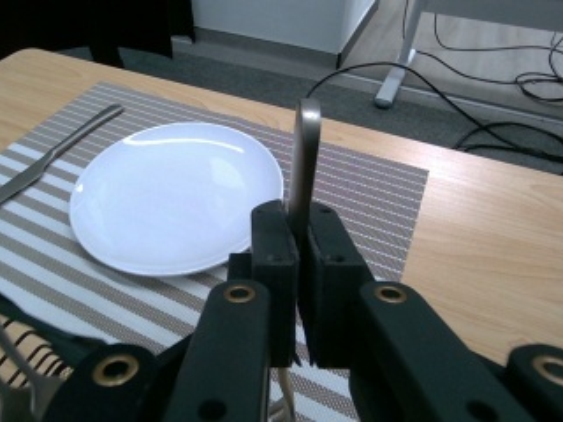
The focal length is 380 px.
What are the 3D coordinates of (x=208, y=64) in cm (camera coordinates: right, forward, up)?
(-34.6, 178.2, 69.3)

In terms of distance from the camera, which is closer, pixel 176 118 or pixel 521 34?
pixel 176 118

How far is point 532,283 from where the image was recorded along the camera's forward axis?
323mm

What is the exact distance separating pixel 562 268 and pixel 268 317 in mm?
360

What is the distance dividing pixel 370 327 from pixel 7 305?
0.565ft

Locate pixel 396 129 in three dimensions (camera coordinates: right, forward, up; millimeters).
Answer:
(432, 1472, 309)

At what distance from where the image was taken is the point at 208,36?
1.89m

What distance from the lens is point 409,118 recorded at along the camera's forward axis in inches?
59.81

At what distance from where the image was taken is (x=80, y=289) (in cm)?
30.5

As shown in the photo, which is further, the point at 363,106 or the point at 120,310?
the point at 363,106

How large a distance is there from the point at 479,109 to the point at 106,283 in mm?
1602

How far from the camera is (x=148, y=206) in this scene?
1.184 feet

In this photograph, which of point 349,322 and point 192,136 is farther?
point 192,136

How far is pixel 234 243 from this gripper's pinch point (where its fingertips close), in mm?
211

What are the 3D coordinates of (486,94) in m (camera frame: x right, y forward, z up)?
(0.836, 1.611, 0.480)

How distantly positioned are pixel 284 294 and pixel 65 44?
156.8 cm

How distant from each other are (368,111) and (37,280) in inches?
56.43

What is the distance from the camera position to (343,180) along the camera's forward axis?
1.302 feet

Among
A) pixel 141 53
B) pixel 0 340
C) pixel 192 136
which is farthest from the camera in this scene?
pixel 141 53

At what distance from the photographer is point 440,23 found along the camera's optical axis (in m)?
2.05

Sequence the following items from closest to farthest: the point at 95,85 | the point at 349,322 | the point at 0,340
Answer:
the point at 349,322, the point at 0,340, the point at 95,85

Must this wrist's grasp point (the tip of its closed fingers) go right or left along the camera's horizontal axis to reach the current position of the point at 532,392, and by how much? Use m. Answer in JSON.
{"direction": "right", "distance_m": 0.033}

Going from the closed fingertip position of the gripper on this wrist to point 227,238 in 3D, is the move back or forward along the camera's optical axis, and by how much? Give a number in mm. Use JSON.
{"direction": "forward", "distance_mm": 222}

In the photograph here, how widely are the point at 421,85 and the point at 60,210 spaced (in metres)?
1.61

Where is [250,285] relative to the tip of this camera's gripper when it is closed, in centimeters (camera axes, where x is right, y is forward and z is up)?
(-0.8, -4.0, -0.8)

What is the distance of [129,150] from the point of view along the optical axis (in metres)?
0.40

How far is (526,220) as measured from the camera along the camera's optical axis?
36.8 cm
